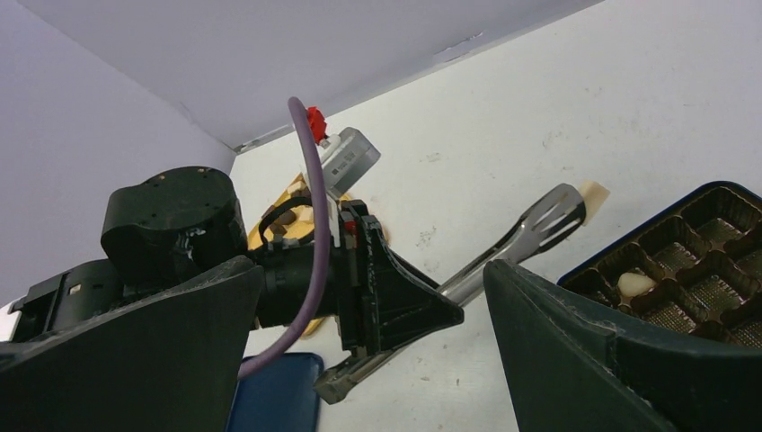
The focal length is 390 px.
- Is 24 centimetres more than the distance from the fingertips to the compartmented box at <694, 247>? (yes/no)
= no
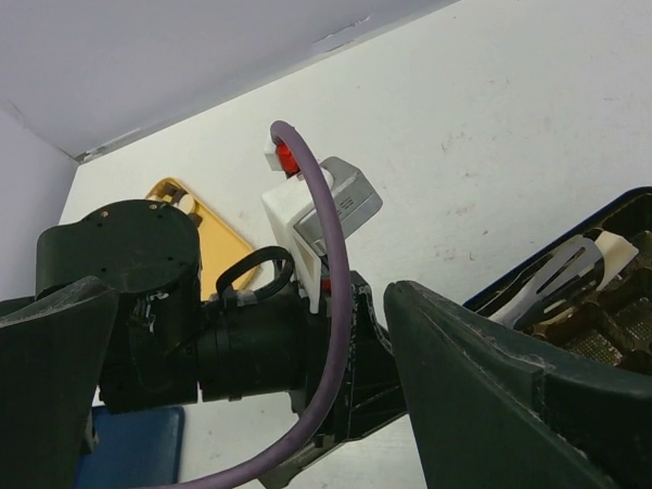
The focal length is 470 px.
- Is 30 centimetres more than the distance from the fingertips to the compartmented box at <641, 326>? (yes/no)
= no
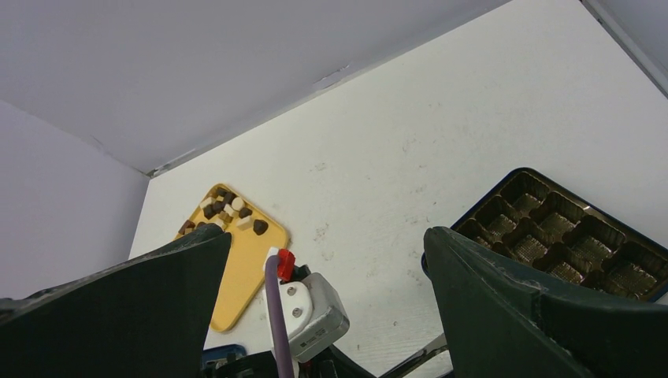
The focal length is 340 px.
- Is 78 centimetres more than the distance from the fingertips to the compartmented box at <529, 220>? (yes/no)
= yes
